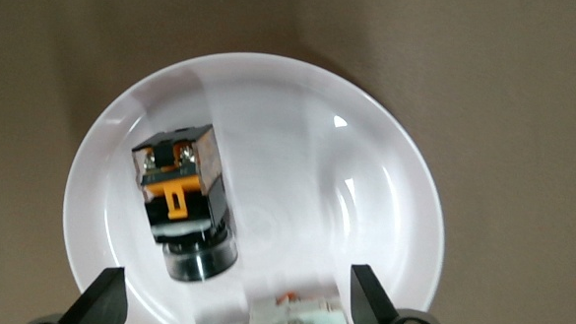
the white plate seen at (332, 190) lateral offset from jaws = Right 4.5 centimeters.
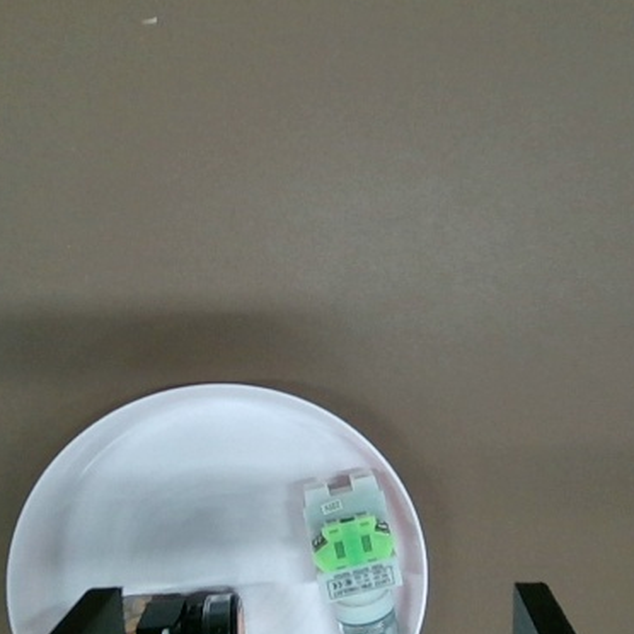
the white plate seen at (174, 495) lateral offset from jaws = Left 7.3 centimeters.
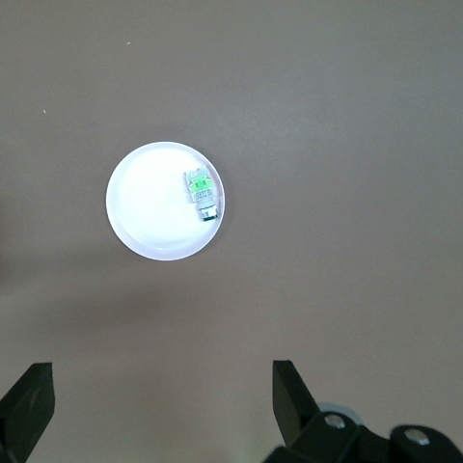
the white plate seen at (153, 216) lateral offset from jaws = Left 3.8 centimeters.
